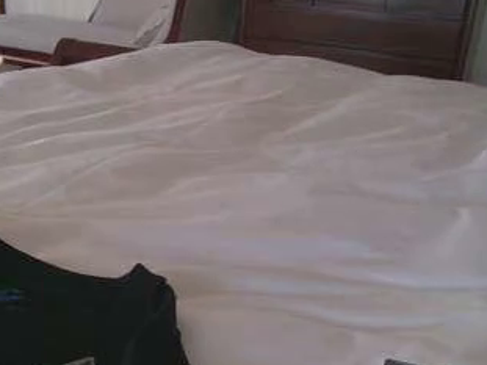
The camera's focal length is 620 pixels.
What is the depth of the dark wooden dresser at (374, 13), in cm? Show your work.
True span: about 110.5 cm
Edges: (244, 1), (473, 23)
Span in pixels = sqrt((473 - 244)^2 + (23 - 1)^2) = 230 px
Depth = focal length * true span / span in pixels = 620 * 110.5 / 230 = 297.9 cm
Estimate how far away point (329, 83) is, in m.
1.274
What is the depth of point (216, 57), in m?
1.526
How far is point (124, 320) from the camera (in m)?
0.439
